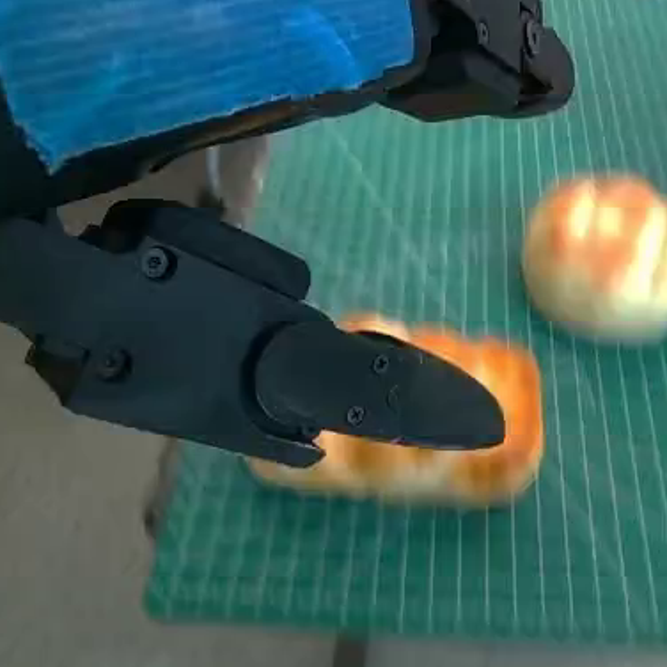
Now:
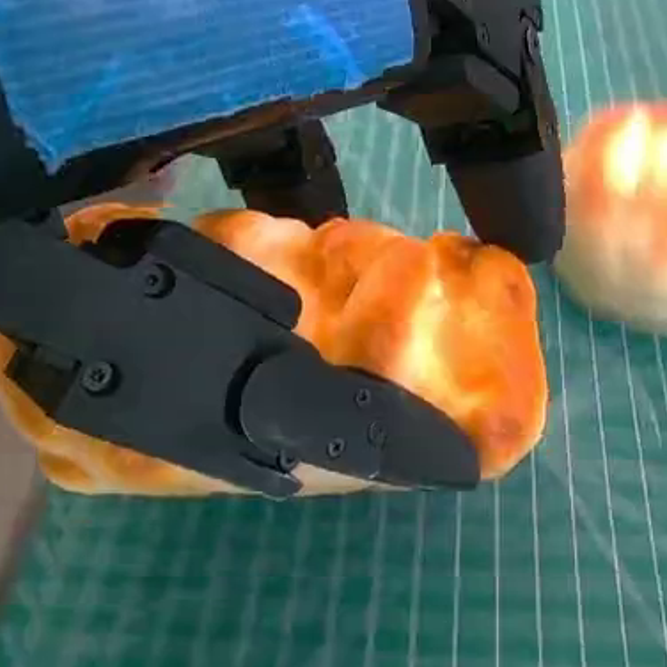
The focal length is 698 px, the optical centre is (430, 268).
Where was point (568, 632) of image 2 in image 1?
[531, 540]
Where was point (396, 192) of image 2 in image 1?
[412, 229]
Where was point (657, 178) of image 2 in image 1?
[598, 238]
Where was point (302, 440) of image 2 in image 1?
on the gripper
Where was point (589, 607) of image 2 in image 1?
[545, 525]
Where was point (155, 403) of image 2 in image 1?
on the gripper
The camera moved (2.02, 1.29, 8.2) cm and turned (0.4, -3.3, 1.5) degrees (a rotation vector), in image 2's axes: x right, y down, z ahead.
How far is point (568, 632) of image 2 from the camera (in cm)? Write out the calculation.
Same point in image 1: (531, 540)
Lens distortion: small
Without the rotation = (531, 540) rotated by (-0.4, 3.3, -1.5) degrees = (580, 545)
Parallax in y = 545 - 632 = -87 px
Pixels from centre = 545 - 268 = 277 px
Depth = (focal length * move down - pixels from centre * move ahead) / parallax = (698 * 1.29 - 277 * 8.2) / (-87) = (900.42 - 2271.4) / (-87) = -1370.98 / (-87) = 15.8 cm
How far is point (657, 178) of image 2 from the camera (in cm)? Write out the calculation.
Same point in image 1: (598, 238)
Lens distortion: small
Without the rotation = (598, 238) rotated by (-0.4, 3.3, -1.5) degrees = (640, 237)
Parallax in y = 237 - 178 = 59 px
Pixels from centre = 237 - 268 = -31 px
Depth = (focal length * move down - pixels from centre * move ahead) / parallax = (698 * 1.29 - (-31) * 8.2) / 59 = (900.42 - (-254.2)) / 59 = 1154.62 / 59 = 19.6 cm
